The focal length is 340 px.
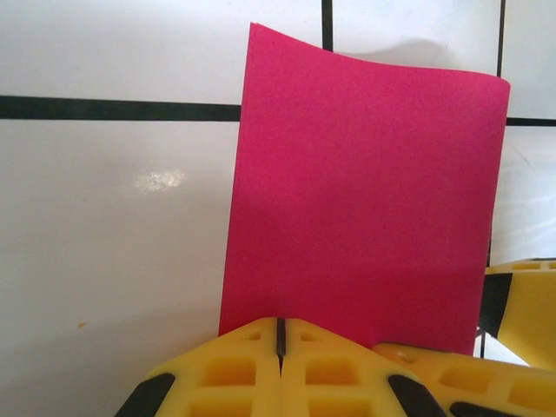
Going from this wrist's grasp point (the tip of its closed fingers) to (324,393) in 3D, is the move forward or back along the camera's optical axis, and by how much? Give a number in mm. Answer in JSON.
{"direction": "back", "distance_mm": 34}

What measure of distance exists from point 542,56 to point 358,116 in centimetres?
14.1

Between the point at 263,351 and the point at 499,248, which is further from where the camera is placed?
the point at 499,248

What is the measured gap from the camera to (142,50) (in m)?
0.069

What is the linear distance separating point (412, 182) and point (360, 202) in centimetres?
2.0

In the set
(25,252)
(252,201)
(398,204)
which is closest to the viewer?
(25,252)

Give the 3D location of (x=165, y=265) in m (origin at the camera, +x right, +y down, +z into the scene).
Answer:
(-0.025, 0.012, 0.077)

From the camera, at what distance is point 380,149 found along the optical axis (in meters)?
0.104

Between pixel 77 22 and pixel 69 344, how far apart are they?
0.062 metres

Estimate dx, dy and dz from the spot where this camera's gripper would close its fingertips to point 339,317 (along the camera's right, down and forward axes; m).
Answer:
(0.017, -0.002, 0.009)

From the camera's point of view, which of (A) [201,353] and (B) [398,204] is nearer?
(A) [201,353]

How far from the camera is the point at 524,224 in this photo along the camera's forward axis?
0.183 metres

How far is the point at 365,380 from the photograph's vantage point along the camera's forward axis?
2.47 inches

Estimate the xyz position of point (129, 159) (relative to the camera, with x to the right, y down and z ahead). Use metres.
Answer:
(-0.030, -0.011, 0.071)

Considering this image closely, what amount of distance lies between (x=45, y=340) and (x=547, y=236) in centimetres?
24.9

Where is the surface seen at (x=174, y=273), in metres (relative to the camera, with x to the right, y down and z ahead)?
(-0.023, 0.014, 0.079)

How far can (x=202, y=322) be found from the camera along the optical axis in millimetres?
84

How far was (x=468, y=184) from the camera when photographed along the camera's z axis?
0.368 ft

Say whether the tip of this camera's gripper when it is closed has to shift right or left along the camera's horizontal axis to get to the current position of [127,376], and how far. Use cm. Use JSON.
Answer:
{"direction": "left", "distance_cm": 3.4}

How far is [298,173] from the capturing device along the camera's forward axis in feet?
0.304

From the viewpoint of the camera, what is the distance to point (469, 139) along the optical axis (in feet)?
0.365

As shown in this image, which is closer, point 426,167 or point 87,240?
point 87,240

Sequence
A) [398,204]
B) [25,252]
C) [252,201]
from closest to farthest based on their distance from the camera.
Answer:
[25,252] < [252,201] < [398,204]

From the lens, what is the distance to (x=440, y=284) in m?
0.113

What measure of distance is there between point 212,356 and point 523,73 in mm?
186

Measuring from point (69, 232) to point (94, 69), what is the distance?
0.032 metres

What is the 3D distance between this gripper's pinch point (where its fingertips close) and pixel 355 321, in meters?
0.025
